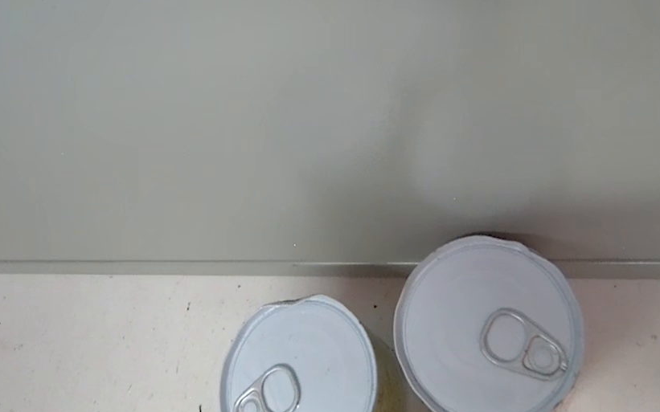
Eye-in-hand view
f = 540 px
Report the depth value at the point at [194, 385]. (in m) ~0.326 m.
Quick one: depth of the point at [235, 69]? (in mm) ~158 mm.
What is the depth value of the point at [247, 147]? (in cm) ~20.0 cm.
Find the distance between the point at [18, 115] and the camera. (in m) ~0.199 m.
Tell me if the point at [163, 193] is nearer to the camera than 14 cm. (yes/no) No.
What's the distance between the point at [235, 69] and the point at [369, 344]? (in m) ~0.129 m.
